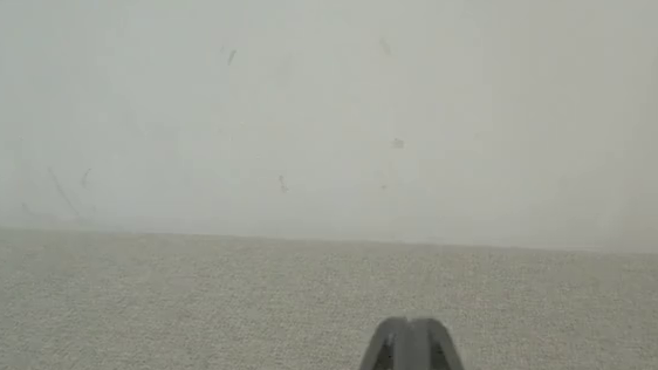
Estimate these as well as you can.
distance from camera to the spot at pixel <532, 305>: 362mm
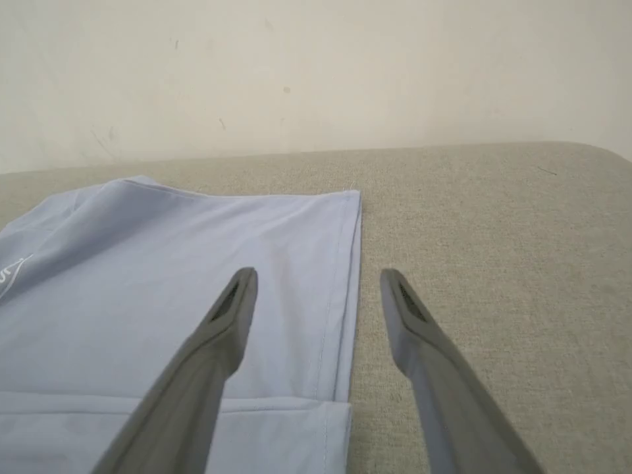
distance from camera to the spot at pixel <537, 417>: 176mm
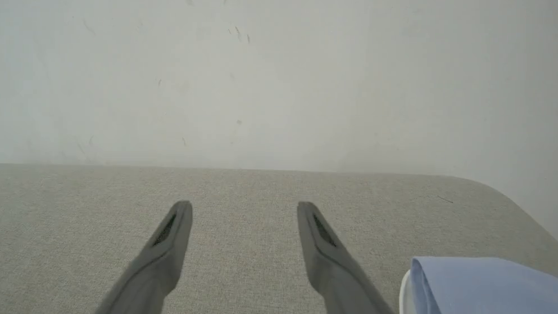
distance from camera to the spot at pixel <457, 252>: 312mm
